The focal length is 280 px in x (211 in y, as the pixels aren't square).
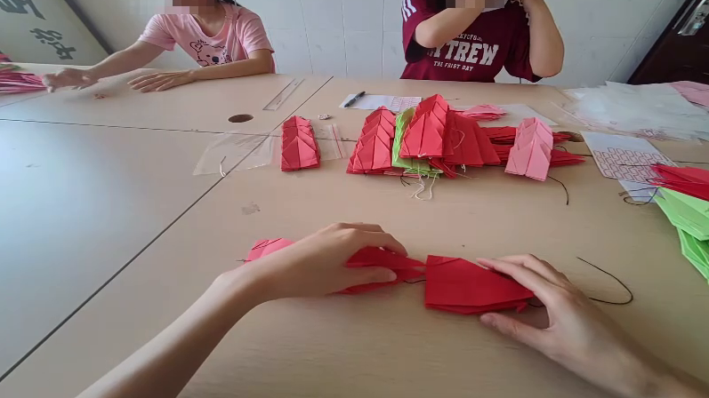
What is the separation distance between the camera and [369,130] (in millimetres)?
480

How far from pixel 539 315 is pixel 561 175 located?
0.296 m

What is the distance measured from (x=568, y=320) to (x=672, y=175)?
407mm

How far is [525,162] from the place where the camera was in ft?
1.352

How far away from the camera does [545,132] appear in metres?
0.454

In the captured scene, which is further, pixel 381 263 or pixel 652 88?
pixel 652 88

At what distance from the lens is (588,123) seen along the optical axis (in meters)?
0.552

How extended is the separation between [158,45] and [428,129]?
1109 millimetres

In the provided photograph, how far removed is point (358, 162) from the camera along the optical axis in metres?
0.433

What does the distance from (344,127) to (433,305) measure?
0.437 meters

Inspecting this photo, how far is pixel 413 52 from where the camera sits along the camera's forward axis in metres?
0.713

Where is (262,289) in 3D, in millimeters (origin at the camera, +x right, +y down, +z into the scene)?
(-64, 82, 230)

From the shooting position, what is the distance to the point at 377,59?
167.9 cm

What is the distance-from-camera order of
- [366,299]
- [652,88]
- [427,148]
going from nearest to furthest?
[366,299], [427,148], [652,88]

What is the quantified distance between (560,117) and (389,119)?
43.4 centimetres

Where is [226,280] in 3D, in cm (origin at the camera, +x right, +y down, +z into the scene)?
(-9.0, 7.4, 23.2)

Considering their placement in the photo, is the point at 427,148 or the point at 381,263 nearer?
the point at 381,263

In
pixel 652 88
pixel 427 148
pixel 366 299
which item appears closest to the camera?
pixel 366 299

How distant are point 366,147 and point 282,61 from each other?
6.296ft

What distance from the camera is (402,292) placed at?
0.974 feet

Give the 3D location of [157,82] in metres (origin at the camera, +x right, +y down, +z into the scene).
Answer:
(-0.570, -0.445, 0.794)

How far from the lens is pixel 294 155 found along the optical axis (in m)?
0.470

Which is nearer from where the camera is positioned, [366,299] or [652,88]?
[366,299]
